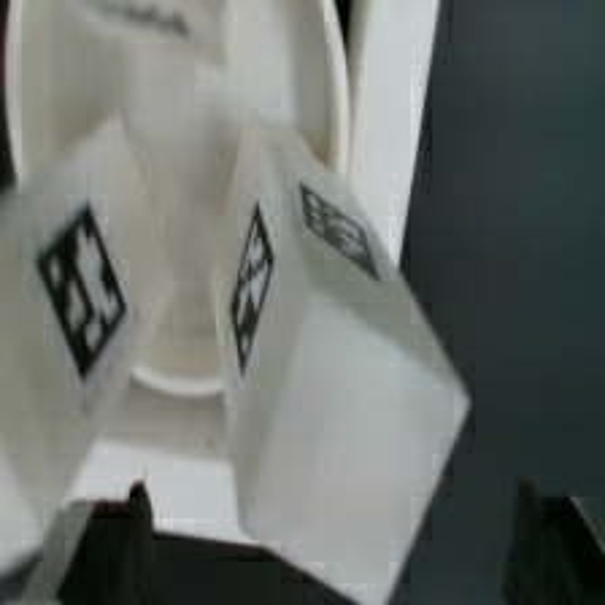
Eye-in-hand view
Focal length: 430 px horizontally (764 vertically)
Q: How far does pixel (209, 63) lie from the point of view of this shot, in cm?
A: Roughly 14.8 centimetres from the viewpoint.
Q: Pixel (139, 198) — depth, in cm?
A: Looks like 13.0 centimetres.
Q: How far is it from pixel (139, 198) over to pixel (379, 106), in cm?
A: Approximately 7.5 centimetres.
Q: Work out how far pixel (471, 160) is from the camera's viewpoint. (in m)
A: 0.170 metres, roughly.
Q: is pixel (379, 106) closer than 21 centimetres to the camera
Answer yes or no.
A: Yes.
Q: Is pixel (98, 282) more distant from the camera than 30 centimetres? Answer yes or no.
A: No.
